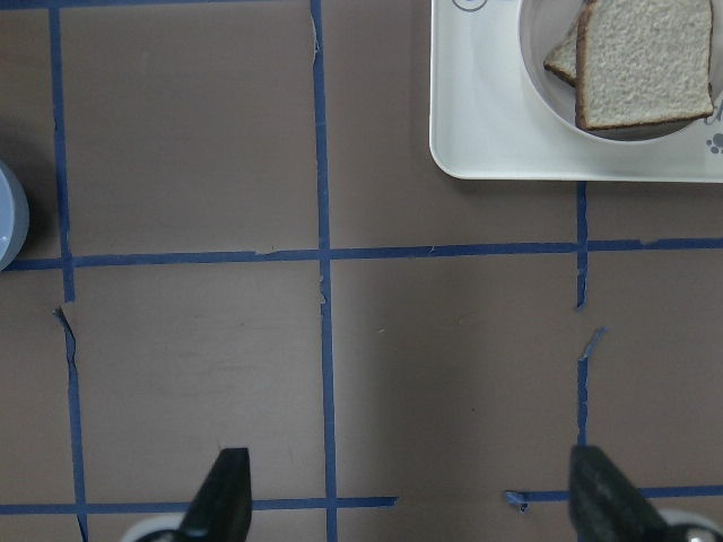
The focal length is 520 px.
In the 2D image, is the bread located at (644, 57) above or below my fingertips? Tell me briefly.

In the 2D image, the bread located at (644, 57) is above the fingertips.

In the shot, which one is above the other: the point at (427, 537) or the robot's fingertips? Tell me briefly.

The robot's fingertips appear above the point at (427, 537) in the shot.

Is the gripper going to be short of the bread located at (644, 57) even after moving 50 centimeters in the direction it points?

no

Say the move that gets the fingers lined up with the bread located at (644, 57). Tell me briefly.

22.5 centimeters right and 20.9 centimeters up.

